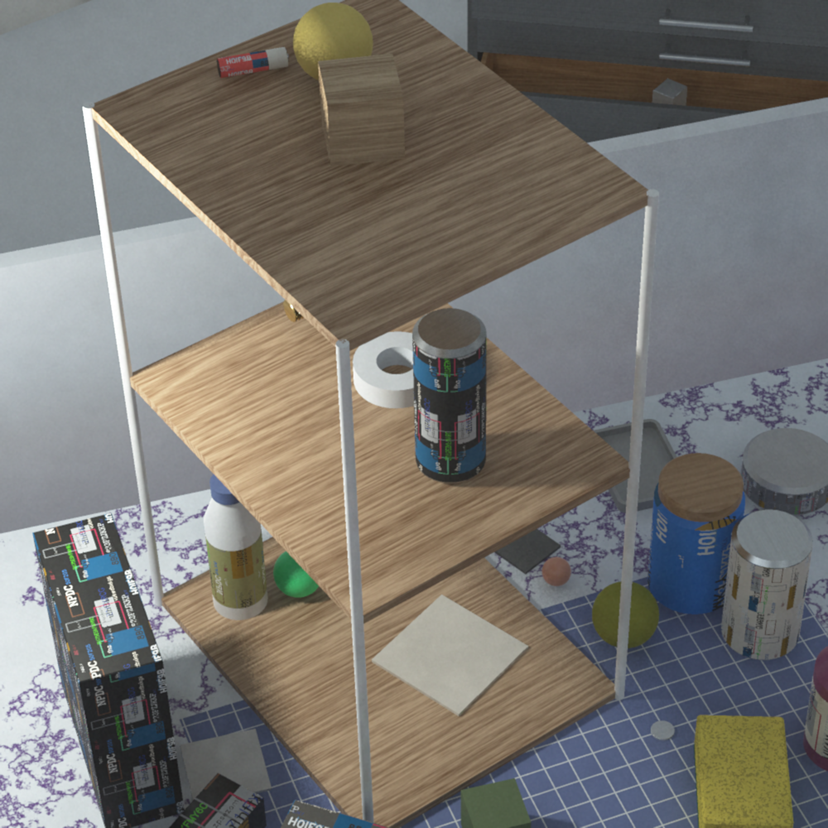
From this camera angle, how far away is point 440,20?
3983 mm

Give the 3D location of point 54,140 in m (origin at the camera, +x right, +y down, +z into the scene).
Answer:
(-0.592, -0.450, 3.750)

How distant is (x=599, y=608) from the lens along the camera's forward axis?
6.267 feet

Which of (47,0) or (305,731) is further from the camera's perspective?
(47,0)

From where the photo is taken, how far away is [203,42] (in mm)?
3947

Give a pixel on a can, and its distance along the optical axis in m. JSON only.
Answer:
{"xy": [766, 584], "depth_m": 1.853}

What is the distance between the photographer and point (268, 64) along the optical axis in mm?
1638

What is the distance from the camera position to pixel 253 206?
5.026 feet

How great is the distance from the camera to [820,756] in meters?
1.832

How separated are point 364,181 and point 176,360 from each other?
32.4cm

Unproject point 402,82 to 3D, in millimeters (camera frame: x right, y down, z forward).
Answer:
(-8, -238, 1633)

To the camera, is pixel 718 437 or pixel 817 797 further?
pixel 718 437

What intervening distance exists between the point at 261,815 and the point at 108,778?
0.124m

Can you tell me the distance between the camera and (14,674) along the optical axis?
1.927 m

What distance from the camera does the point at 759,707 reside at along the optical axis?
1.886 meters

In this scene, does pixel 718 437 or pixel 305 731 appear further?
pixel 718 437

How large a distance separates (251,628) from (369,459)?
0.946 ft

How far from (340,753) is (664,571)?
319mm
